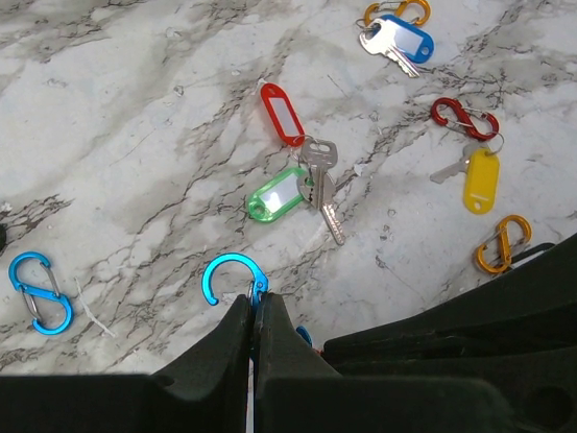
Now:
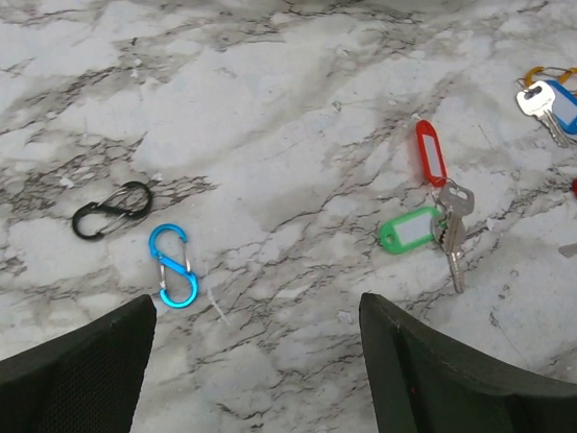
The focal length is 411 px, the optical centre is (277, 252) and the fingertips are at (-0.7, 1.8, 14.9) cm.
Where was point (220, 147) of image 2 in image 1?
[66, 161]
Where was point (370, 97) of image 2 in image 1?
[212, 73]
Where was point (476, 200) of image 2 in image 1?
[339, 150]
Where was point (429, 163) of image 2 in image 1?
[281, 125]
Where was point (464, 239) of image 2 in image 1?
[335, 191]
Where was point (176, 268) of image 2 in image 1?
[45, 294]
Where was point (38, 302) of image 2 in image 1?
out of view
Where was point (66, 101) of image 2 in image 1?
out of view
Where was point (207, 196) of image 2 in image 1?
[63, 214]
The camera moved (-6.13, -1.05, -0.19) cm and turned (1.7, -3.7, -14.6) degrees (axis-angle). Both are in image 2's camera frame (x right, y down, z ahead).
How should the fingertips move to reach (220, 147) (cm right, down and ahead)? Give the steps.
In image 1: (66, 161)
Lens distortion: small
With the camera's turn undone = (66, 161) rotated by (-1.7, 3.7, 14.6) degrees = (126, 131)
Parallax in x = 126 - 220 = -94 px
Pixels from centre = 126 - 277 = -151 px
Depth = (focal length * move right - pixels from centre * move ahead) / parallax = (411 * (-6.13) - (-151) * (-0.19)) / (-94) = (-2519.43 - 28.69) / (-94) = -2548.12 / (-94) = 27.1 cm
Right of the camera = (x - centre x) * depth / focal length = (220 - 277) * 27.1 / 411 = -3.8 cm
Down from the camera = (y - centre y) * depth / focal length = (147 - 252) * 27.1 / 411 = -6.9 cm
From the fingertips = (right, down, depth) - fingertips = (-3.8, -6.9, 27.1) - (-0.7, 1.8, 14.9) = (-3.1, -8.7, 12.2) cm
If I closed now, would that point be between the fingertips? no
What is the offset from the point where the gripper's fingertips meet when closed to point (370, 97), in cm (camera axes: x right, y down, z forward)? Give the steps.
In image 1: (212, 73)
Lens distortion: small
With the camera's turn undone = (212, 73) rotated by (-1.7, 3.7, 14.6) degrees = (284, 81)
Parallax in x = 284 - 370 = -86 px
Pixels from centre = 284 - 277 = 7 px
Depth = (focal length * move right - pixels from centre * move ahead) / parallax = (411 * (-6.13) - 7 * (-0.19)) / (-86) = (-2519.43 - (-1.33)) / (-86) = -2518.1 / (-86) = 29.3 cm
Right of the camera ~ 6.7 cm
Down from the camera ~ -11.2 cm
From the fingertips = (right, down, depth) - fingertips = (6.7, -11.2, 29.3) - (-0.7, 1.8, 14.9) = (7.4, -13.0, 14.4) cm
If I closed now, would that point be between the fingertips? no
